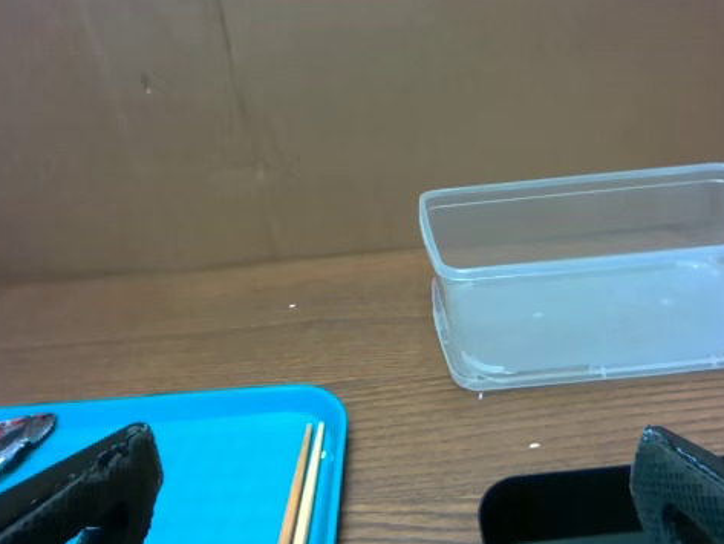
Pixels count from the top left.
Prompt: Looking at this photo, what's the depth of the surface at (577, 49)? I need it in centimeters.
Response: I'd estimate 50.5 centimeters.

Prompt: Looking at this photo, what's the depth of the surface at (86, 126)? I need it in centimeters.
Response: I'd estimate 58.0 centimeters.

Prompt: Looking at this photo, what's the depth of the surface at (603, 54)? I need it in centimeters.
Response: I'd estimate 50.6 centimeters.

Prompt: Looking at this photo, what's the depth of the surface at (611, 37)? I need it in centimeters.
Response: I'd estimate 49.7 centimeters.

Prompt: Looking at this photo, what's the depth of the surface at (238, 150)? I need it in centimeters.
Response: I'd estimate 58.2 centimeters.

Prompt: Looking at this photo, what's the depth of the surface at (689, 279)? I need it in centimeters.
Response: I'd estimate 32.6 centimeters.

